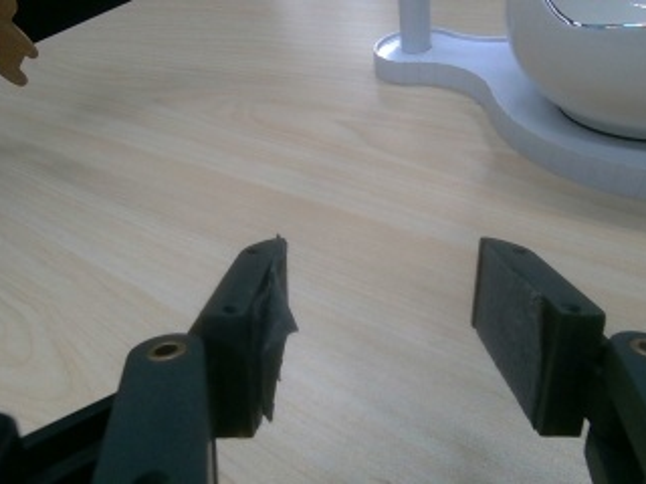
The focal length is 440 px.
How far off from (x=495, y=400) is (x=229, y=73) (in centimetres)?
31.4

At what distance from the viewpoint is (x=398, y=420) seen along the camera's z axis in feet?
0.456

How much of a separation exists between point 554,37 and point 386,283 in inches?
4.66

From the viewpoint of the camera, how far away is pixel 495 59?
0.857 ft

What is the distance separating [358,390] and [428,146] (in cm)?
14.3

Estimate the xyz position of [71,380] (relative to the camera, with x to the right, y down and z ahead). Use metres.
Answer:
(-0.098, 0.054, 0.175)

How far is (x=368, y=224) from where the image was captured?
0.203 metres

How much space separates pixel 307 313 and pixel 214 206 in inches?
3.62

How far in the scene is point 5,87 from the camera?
432 mm

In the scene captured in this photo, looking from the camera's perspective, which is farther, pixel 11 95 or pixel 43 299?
pixel 11 95

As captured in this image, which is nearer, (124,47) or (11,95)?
(11,95)

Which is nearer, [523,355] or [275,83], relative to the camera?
[523,355]

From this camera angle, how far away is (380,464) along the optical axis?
5.15 inches

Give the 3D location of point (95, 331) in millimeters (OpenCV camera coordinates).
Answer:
(-96, 38, 191)

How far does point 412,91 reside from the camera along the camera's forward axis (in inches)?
11.02

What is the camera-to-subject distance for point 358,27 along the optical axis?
374mm

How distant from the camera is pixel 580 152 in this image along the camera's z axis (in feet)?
0.624
